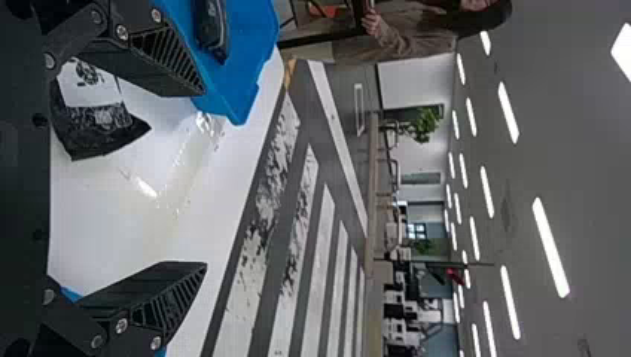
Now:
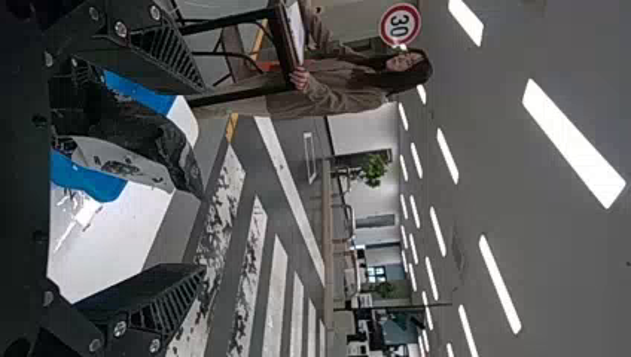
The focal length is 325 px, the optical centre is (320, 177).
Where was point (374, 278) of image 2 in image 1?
[413, 235]
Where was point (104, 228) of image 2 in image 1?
[228, 149]
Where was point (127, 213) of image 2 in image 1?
[241, 139]
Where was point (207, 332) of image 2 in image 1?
[266, 263]
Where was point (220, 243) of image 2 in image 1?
[278, 186]
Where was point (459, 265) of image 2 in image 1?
[507, 227]
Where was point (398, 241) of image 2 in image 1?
[441, 200]
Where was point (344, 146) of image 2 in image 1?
[393, 100]
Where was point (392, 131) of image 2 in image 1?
[446, 85]
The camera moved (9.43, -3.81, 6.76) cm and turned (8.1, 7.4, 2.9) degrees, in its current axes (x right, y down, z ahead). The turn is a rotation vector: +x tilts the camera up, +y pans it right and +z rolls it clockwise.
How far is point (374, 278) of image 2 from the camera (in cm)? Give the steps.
Match in image 1: (413, 235)
Lens distortion: small
Corrected for the turn = (413, 235) rotated by (-8.1, -7.4, -2.9) degrees = (375, 278)
Shift in x = 375 - 374 = 1 px, too small to triangulate
Estimated depth ≈ 883.8 cm
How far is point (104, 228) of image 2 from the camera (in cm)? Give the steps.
Match in image 1: (228, 149)
Lens distortion: small
Corrected for the turn = (228, 149) rotated by (-8.1, -7.4, -2.9) degrees = (181, 201)
Shift in x = 181 - 104 = 77 px
Pixels from centre = 181 - 320 = -139 px
Depth = (focal length · move right - pixels from centre · move ahead) / shift = (325 · 9.43 - (-139) · 6.76) / 77 = (3064.75 - (-939.64)) / 77 = 4004.39 / 77 = 52.0 cm
